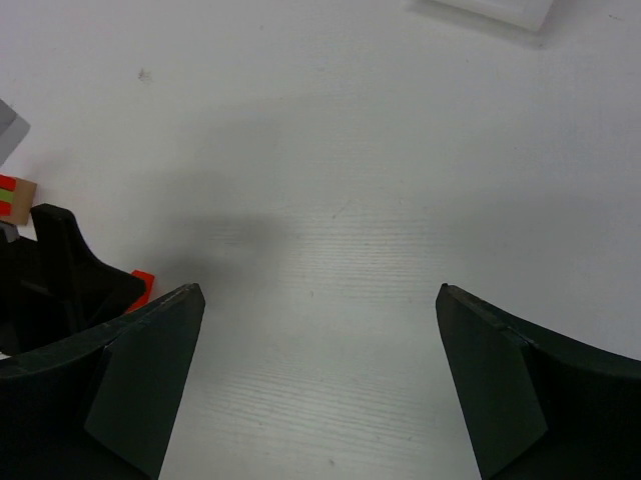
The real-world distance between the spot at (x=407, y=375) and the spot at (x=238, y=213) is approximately 20.0 cm.
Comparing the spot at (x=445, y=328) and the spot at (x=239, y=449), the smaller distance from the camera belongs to the spot at (x=445, y=328).
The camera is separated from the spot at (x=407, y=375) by 29.8 cm.
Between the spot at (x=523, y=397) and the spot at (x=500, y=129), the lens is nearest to the spot at (x=523, y=397).
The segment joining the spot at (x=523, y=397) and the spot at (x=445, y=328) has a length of 5.5 cm.
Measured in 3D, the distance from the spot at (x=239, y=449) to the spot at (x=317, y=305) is 13.6 cm.
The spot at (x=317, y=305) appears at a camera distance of 32.7 cm.
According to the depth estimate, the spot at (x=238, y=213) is 36.2 cm from the camera.
